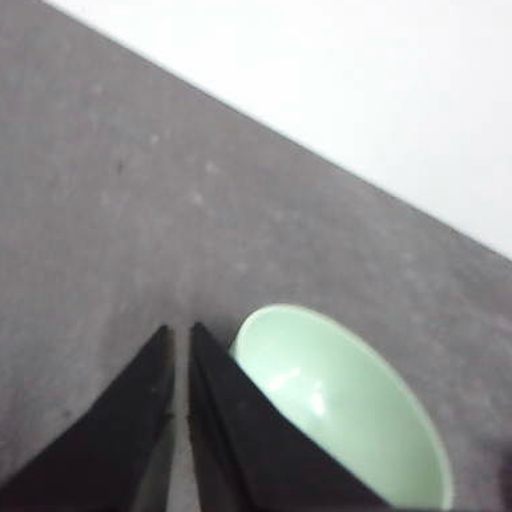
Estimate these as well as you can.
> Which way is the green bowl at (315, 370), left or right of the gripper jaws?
right
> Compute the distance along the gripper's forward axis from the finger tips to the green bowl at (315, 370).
~21.7 centimeters
